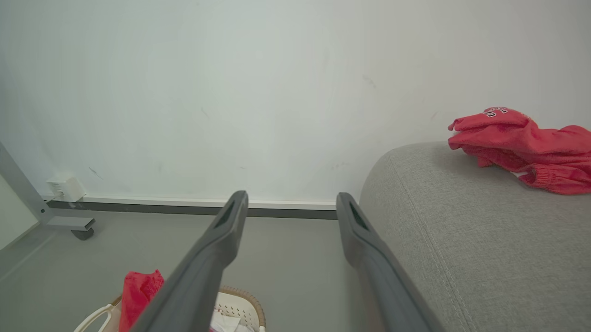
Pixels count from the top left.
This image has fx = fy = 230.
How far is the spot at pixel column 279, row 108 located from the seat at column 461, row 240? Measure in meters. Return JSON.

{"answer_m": 0.473}

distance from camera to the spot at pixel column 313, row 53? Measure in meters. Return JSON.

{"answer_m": 0.495}

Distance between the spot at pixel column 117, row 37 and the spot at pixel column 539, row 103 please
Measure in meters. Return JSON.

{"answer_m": 1.008}

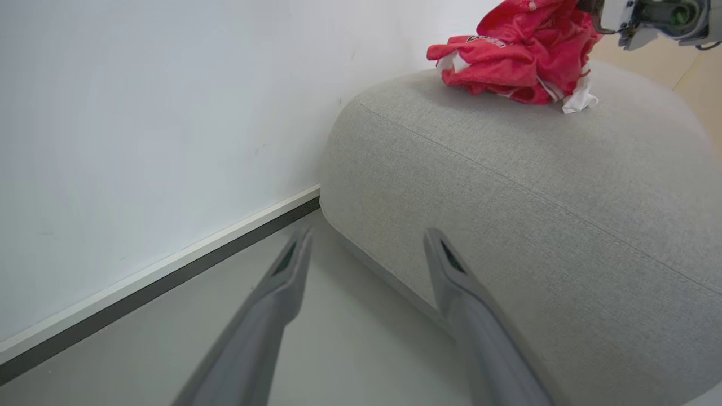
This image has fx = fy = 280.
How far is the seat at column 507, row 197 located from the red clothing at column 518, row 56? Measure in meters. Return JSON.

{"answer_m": 0.169}

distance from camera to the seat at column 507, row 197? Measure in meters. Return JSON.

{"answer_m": 0.295}

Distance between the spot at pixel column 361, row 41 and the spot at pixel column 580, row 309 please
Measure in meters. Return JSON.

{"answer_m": 0.539}

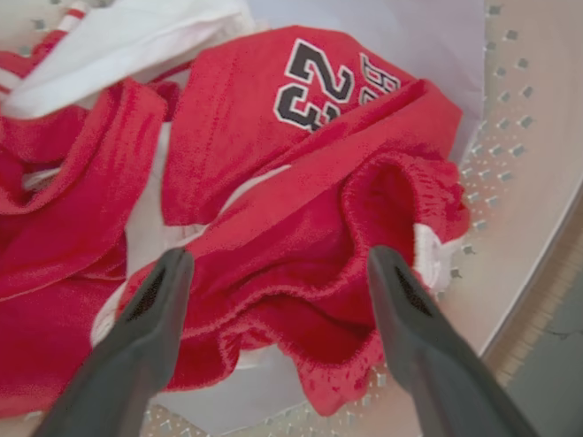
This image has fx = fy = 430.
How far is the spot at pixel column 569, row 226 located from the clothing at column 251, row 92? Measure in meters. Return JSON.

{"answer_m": 0.123}

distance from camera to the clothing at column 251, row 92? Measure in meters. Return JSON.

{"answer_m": 0.167}

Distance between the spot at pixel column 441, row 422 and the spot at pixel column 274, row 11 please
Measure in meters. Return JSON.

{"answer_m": 0.200}

